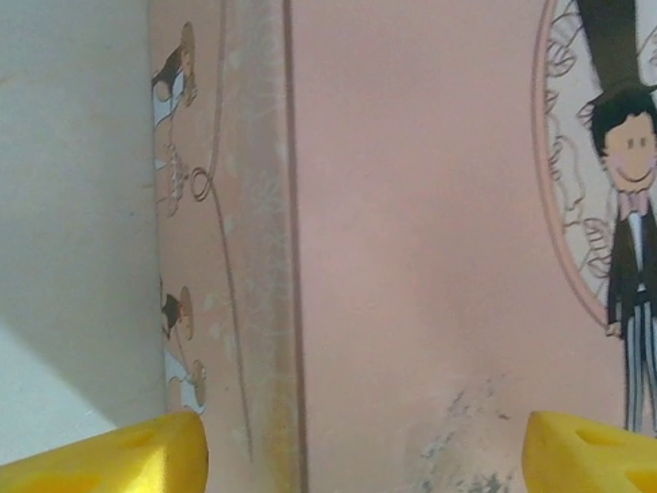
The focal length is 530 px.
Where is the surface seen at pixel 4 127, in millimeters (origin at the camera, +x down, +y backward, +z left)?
(-30, -135, 81)

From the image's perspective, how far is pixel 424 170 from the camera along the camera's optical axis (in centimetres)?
9.0

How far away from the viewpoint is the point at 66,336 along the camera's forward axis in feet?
0.47

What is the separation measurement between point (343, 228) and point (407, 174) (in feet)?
0.05

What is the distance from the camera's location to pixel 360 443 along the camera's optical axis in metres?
0.08

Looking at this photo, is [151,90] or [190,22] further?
[151,90]

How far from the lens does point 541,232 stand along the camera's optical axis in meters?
0.11

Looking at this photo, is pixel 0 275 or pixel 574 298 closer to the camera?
pixel 574 298

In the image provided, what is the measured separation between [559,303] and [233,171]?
0.234 ft

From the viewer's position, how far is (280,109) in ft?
0.25

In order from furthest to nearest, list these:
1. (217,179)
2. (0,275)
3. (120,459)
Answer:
(0,275)
(217,179)
(120,459)

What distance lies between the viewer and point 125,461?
0.07 m

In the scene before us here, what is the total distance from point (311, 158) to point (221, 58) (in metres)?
0.03

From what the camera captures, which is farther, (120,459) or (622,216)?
(622,216)

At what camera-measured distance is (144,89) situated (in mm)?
152

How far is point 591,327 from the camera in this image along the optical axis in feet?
0.38

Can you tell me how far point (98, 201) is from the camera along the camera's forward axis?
0.15 m

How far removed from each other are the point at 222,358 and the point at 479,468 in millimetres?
52

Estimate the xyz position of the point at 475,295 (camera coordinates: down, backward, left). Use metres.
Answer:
(0.009, -0.096, -0.027)

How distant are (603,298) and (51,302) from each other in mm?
137

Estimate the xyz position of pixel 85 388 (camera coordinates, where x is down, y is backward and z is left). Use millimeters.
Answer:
(38, -145, 65)

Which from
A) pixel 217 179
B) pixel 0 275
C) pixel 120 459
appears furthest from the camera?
pixel 0 275

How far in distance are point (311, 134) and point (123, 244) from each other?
9.1 centimetres
